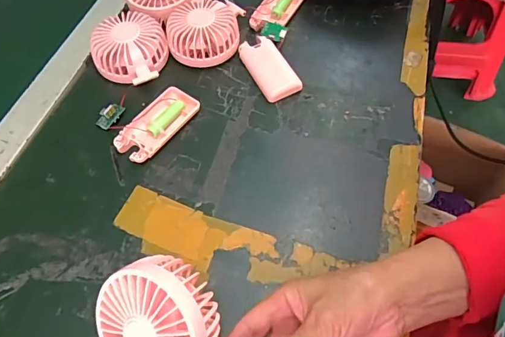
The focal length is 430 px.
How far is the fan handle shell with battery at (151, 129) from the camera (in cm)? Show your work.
Edges: (121, 154), (186, 93)
Real span ≈ 9.6 cm
Span in pixels = √((186 − 121)² + (154 − 93)²) = 89 px
Depth = focal length × real span ÷ span in pixels = 430 × 9.6 ÷ 89 = 46.4 cm
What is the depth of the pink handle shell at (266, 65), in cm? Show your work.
Edges: (245, 41), (284, 98)
Real span ≈ 8.3 cm
Span in pixels = √((284 − 245)² + (98 − 41)²) = 69 px
Depth = focal length × real span ÷ span in pixels = 430 × 8.3 ÷ 69 = 51.7 cm
